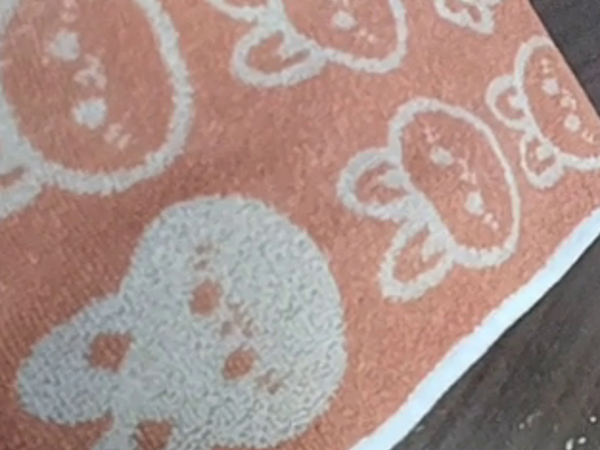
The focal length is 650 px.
From the spot at (296, 89), how far is the spot at (31, 276)? I need it in centimetres. No need to be exact. I'd say 8 centimeters.
I need to know which of the spot at (4, 435) and the spot at (457, 387) is farther from the camera. The spot at (457, 387) is the more distant one.
distance camera the spot at (439, 232)
I need it in centimetres. No need to be exact. Roughly 16 centimeters.
Give me the range from the camera to the spot at (296, 89). I need it in centimetres. No need to be exact. 15 centimeters.
